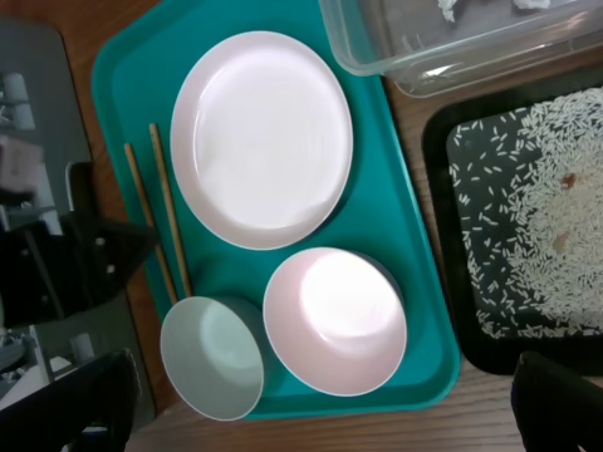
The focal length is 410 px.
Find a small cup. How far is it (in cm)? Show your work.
Location: (214, 332)
Edges: (214, 298), (214, 418)
Size in the image = 418 - 298 = 120 px
Actual size ~ 11.4 cm
Depth = focal length * actual size / size in the image = 410 * 11.4 / 120 = 39.0 cm
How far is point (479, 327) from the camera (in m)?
0.314
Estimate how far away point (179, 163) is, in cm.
39.1
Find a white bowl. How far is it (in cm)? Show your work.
Location: (333, 314)
Edges: (313, 249), (357, 394)
Size in the image = sqrt((357 - 313)**2 + (394 - 249)**2) = 152 px
Actual size ~ 12.7 cm
Depth = focal length * actual size / size in the image = 410 * 12.7 / 152 = 34.3 cm
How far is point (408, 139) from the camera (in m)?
0.316
